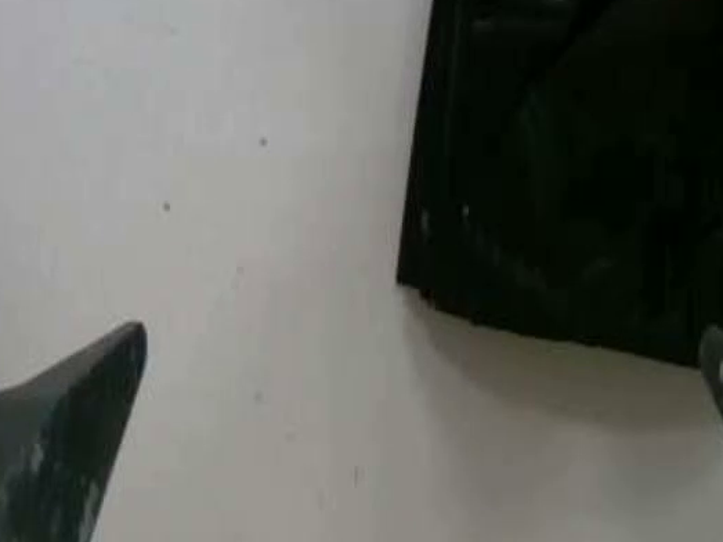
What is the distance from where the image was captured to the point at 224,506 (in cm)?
51.4

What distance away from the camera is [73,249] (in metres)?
0.480

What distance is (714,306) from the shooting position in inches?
17.24

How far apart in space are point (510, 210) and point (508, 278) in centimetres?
3.4

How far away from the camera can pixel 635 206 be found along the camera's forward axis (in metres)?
0.425

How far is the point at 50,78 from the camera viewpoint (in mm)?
462

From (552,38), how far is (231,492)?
1.091 feet

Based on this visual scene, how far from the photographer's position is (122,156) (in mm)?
471

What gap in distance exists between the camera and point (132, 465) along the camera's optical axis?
1.660ft

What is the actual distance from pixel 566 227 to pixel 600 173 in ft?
0.106

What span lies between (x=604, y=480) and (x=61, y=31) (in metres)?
0.463

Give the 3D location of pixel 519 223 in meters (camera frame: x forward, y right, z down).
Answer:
(0.441, 0.102, -0.023)

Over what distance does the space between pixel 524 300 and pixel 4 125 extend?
0.363 meters

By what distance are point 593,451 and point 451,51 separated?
9.99 inches

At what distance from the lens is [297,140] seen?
1.549ft

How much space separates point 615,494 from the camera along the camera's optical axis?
520 millimetres

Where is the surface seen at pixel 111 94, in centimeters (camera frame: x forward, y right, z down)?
(46.4, -16.9, -8.8)

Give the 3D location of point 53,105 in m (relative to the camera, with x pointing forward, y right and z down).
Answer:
(0.465, -0.209, -0.083)
